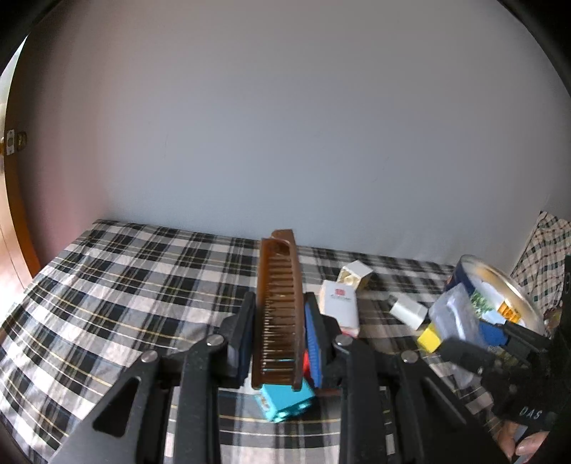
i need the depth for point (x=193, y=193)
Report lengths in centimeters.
The depth of point (x=193, y=193) is 33.3cm.
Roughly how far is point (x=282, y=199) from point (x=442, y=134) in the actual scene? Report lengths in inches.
The Euclidean distance from point (x=282, y=199) to point (x=442, y=134) measures 13.1in.
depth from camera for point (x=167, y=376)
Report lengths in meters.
Point (x=167, y=376) sits 0.068m from the camera.
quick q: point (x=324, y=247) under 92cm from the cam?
yes
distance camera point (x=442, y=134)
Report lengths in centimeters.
Point (x=442, y=134) appears at a camera distance of 28.3cm.
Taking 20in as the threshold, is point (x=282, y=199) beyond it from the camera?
no
